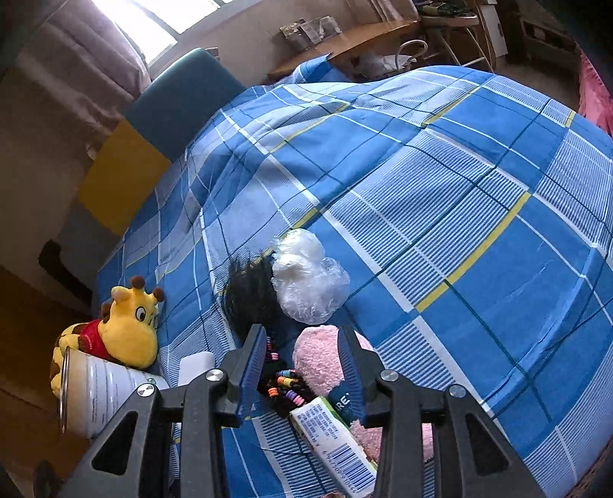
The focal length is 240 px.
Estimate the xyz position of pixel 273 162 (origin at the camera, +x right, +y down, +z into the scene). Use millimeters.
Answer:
(-42, -160, 331)

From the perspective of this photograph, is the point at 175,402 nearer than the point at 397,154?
Yes

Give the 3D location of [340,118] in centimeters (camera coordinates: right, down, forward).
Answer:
(6.3, -23.8, 31.7)

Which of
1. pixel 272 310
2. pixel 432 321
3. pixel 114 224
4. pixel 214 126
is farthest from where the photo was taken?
pixel 114 224

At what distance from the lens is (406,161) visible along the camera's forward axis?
0.730 feet

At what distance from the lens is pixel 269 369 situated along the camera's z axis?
18.1 centimetres

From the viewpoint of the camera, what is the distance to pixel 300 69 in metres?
0.56

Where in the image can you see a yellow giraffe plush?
[126, 325]

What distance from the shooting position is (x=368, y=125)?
28.0 cm

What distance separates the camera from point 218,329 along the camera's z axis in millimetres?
268

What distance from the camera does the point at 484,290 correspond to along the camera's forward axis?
137mm

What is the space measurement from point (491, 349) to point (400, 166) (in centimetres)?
20.1

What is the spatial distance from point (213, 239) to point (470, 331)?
358mm

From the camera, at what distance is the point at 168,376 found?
0.28 metres

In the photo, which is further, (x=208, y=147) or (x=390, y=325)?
(x=208, y=147)

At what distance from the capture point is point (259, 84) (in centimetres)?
84.2

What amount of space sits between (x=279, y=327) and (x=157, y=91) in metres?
0.88

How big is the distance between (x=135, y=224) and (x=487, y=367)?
2.897 feet

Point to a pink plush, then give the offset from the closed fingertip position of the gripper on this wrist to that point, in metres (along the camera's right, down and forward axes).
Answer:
[319,357], offset (0.012, 0.025, 0.023)

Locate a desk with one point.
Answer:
(345, 38)
